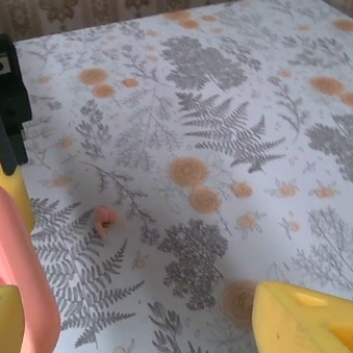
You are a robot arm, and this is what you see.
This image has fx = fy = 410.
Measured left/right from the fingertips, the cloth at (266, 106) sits 16cm right.
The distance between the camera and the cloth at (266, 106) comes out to 49cm.
